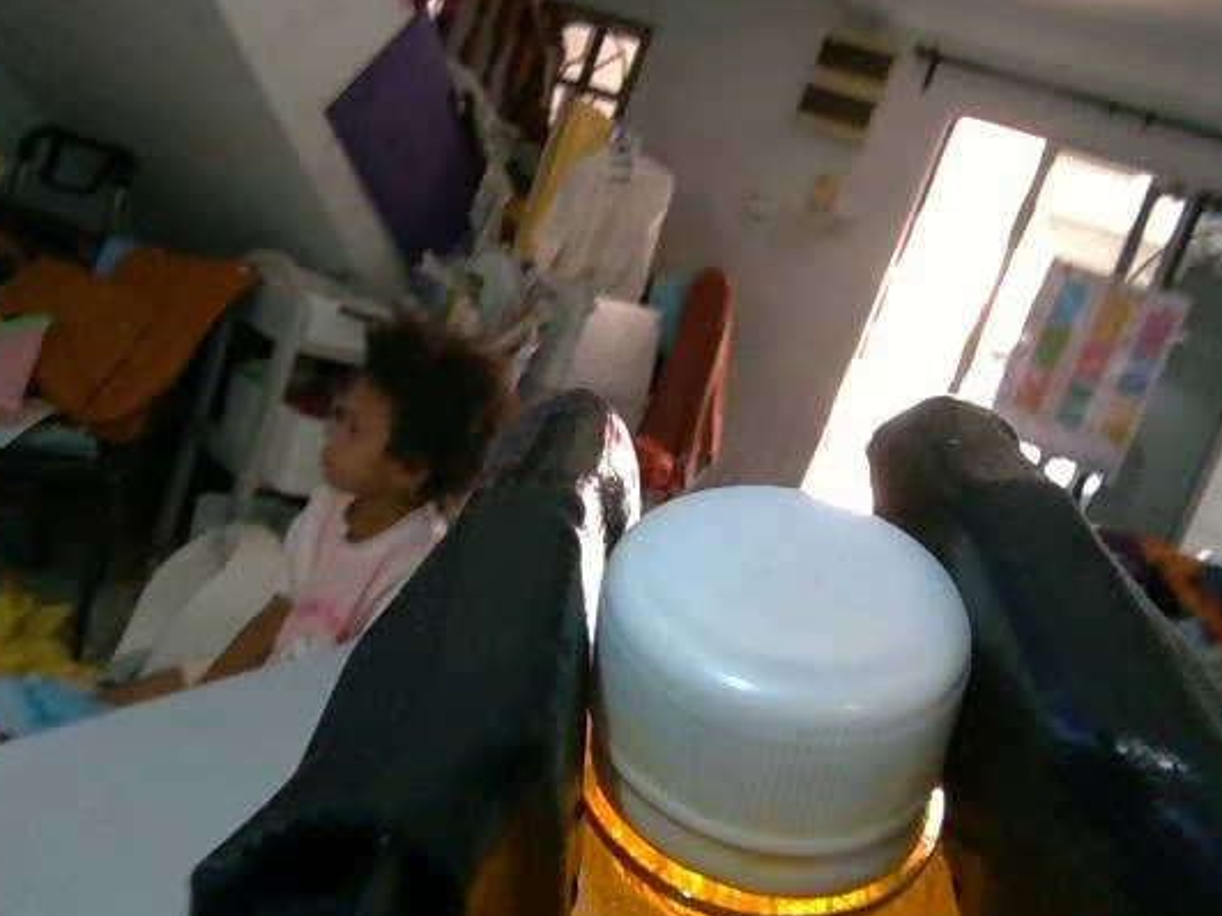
Input: Relative to the child, is the camera's pointing error a rightward one?
Output: Yes.
Input: If the photo were rotated 360 degrees, which side would the child end up on, right or left?
Output: Left.
